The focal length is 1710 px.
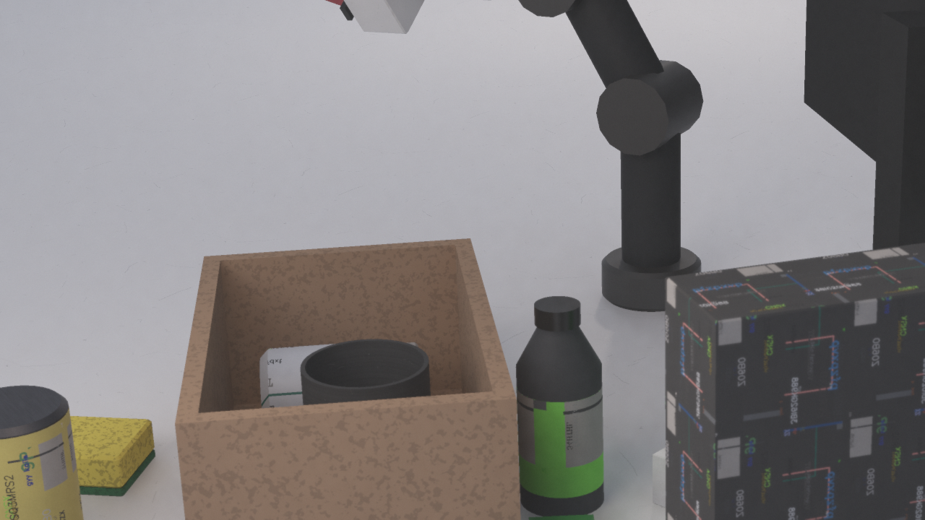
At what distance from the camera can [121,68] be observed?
245.1 centimetres

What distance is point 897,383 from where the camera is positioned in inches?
27.21

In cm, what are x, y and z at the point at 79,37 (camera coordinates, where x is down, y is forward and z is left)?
(-34.9, 267.6, 60.0)

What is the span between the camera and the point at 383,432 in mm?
1007

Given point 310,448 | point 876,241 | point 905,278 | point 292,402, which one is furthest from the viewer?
point 876,241

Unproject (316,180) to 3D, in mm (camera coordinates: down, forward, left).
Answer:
(-87, 1873, 160)

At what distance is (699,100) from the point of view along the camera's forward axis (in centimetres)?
144.6

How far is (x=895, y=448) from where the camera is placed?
0.701 metres

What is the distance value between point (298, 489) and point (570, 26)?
167.6cm

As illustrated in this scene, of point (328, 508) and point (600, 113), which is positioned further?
point (600, 113)

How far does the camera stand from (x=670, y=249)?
1.459 metres

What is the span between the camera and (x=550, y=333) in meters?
1.090

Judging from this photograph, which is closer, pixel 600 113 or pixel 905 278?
pixel 905 278

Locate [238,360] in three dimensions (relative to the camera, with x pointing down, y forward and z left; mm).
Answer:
(76, 1292, 169)

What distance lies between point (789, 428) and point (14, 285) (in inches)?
41.75

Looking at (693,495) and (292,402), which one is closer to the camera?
(693,495)

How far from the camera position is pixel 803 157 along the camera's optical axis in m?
1.878

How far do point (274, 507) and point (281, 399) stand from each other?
0.179 m

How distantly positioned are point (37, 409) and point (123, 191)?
845 millimetres

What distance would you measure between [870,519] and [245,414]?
41.7 cm

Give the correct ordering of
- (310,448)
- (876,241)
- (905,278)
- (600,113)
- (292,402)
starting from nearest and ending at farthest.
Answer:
(905,278) < (310,448) < (292,402) < (876,241) < (600,113)

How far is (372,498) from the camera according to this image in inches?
40.18

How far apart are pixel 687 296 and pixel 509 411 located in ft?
1.100
